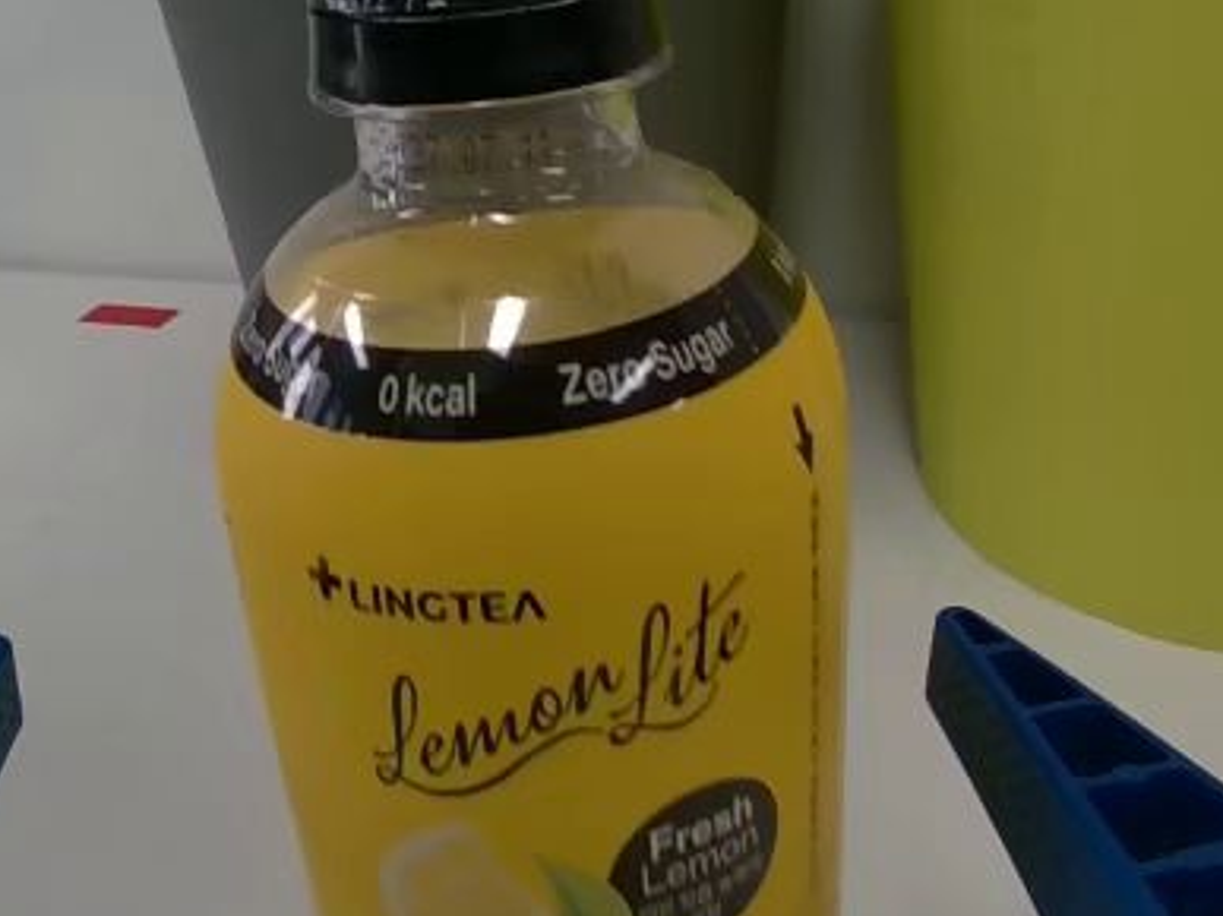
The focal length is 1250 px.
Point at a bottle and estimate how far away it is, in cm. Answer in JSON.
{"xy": [538, 709], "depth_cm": 10.3}
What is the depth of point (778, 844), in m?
0.118
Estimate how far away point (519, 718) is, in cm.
10.3
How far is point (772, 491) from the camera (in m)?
0.104
